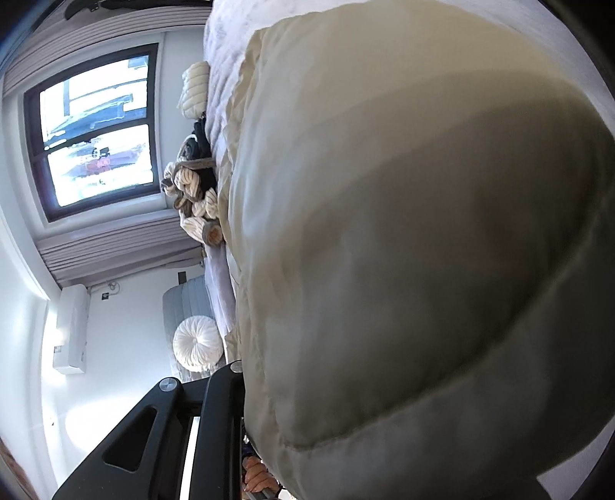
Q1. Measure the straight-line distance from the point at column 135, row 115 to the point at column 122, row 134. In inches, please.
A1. about 8.2 inches

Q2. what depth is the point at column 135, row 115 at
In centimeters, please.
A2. about 127.6 centimeters

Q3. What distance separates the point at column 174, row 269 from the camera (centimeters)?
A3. about 216.9 centimeters

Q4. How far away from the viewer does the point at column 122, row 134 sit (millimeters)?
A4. about 1340 millimeters

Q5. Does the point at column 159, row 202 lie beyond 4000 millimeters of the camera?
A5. no

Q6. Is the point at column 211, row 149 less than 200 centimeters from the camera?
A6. yes

